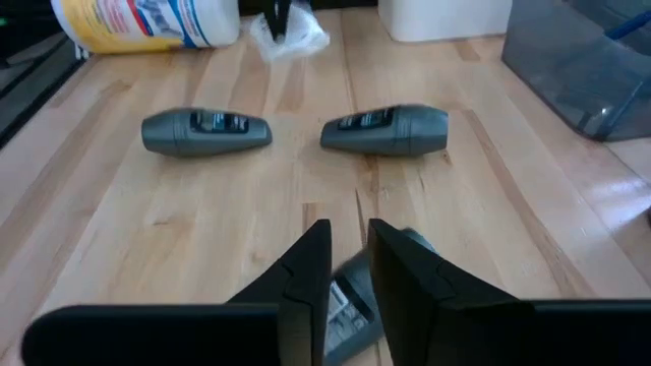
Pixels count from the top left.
Before approaching the white bin at [417, 19], how far must I move horizontally and vertically to be lined up? No need to be exact. Don't use digits.
Eleven centimetres right and ten centimetres up.
The white bin at [417, 19]: still ahead of the fingertips after they advance 18 centimetres in the direction they face? Return a boolean.
True
